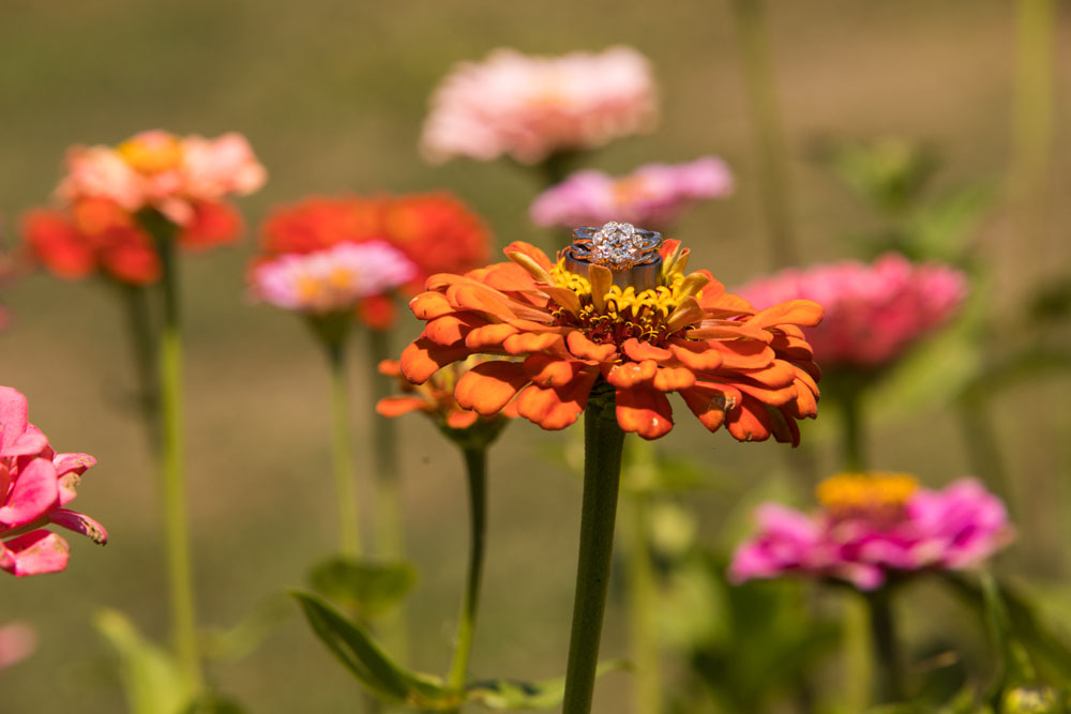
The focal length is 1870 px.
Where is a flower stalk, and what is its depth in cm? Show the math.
Location: (175, 455)
Opposite edges: (153, 211), (192, 690)
Apparent span = sqrt((192 - 153)^2 + (690 - 211)^2) = 481 px
True span ≈ 13.8 cm
Depth = focal length * true span / apparent span = 1870 * 13.8 / 481 = 53.7 cm
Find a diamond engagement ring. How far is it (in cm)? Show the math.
Location: (618, 253)
Opposite edges: (570, 245), (661, 261)
Apparent span = sqrt((661 - 570)^2 + (261 - 245)^2) = 92 px
True span ≈ 1.9 cm
Depth = focal length * true span / apparent span = 1870 * 1.9 / 92 = 38.6 cm
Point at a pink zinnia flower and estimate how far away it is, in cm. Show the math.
Location: (875, 531)
Opposite edges: (736, 550), (1006, 516)
Apparent span = sqrt((1006 - 736)^2 + (550 - 516)^2) = 272 px
True span ≈ 7.5 cm
Depth = focal length * true span / apparent span = 1870 * 7.5 / 272 = 51.6 cm
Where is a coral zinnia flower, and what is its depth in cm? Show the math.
Location: (617, 345)
Opposite edges: (415, 313), (816, 370)
Apparent span = sqrt((816 - 415)^2 + (370 - 313)^2) = 405 px
True span ≈ 7.9 cm
Depth = focal length * true span / apparent span = 1870 * 7.9 / 405 = 36.5 cm
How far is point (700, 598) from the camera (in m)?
0.646
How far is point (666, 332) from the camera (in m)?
0.379
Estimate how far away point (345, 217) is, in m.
0.630
